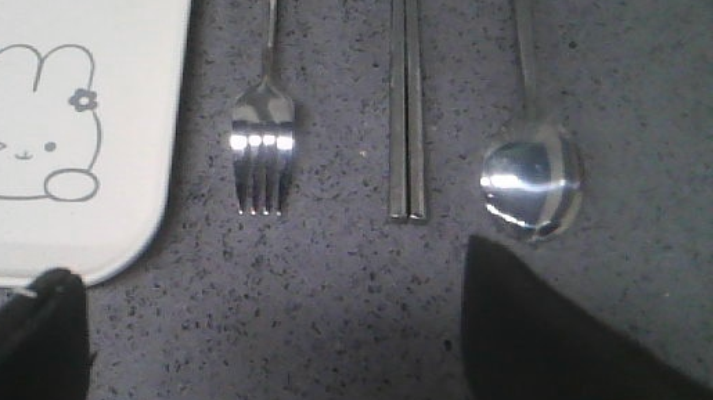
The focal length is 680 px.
The straight-line distance between the gripper tips and the fork is six inches.
Measured sideways from the fingers, the position of the spoon is four inches right.
